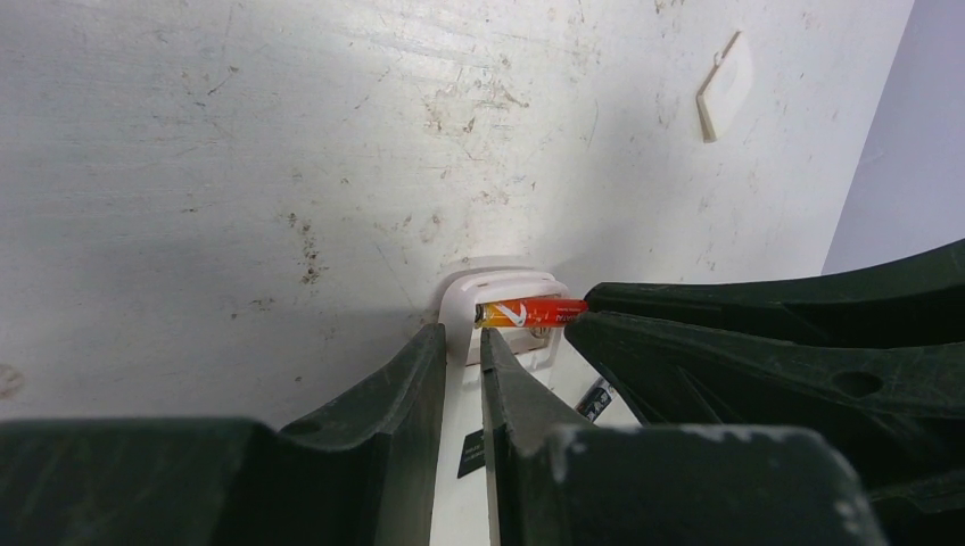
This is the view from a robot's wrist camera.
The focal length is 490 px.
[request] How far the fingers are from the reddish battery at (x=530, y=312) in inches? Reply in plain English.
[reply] The fingertips are 1.1 inches from the reddish battery at (x=530, y=312).
